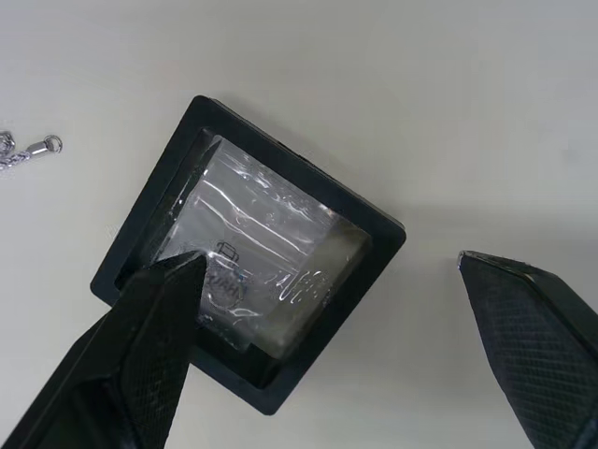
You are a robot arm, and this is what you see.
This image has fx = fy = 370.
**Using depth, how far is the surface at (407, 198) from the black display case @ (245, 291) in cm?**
5.5 centimetres

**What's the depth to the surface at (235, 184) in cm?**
11.1 centimetres

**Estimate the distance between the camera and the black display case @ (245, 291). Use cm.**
11.1 centimetres

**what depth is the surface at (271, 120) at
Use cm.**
10.9 centimetres

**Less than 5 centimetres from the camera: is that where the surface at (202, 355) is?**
nope

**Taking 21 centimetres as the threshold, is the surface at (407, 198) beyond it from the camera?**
nope

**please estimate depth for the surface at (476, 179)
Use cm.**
10.5 centimetres

